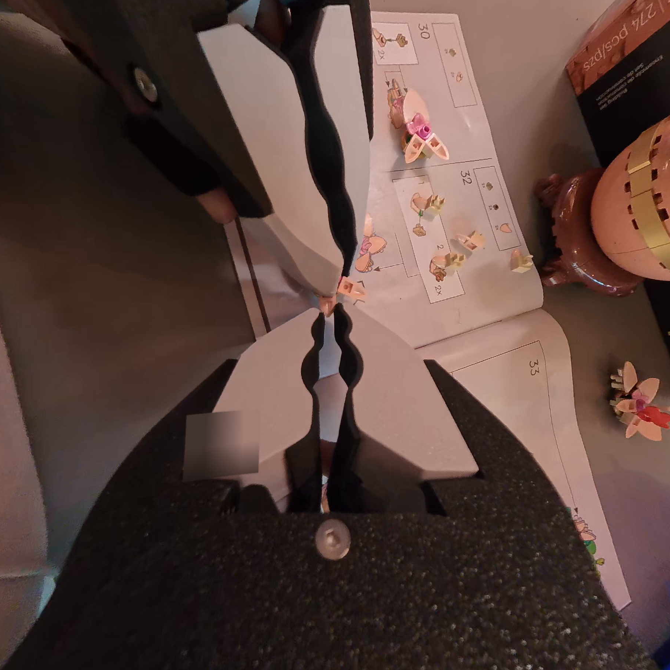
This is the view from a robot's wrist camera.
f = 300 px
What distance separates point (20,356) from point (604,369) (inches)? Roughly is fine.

About 13 inches.

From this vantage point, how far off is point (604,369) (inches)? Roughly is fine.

About 8 inches.

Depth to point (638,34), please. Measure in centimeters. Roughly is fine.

About 18 centimeters.

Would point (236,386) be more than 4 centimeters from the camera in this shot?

Yes.

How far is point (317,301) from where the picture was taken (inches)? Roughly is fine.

About 6 inches.

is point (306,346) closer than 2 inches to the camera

No.

